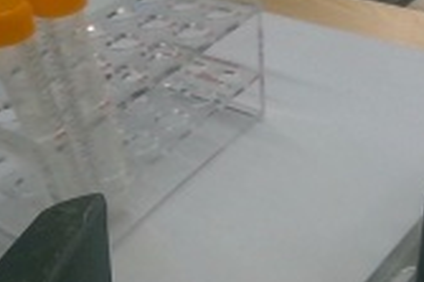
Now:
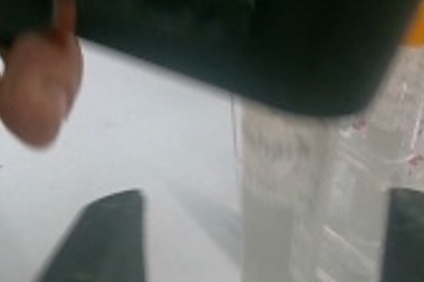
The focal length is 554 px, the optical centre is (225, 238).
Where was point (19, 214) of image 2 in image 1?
out of view
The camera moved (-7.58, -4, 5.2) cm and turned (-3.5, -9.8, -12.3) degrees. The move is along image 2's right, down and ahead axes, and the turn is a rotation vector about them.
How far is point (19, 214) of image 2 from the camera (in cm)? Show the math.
Same point in image 1: out of view, so can't triangulate
Estimated depth ≈ 27.0 cm
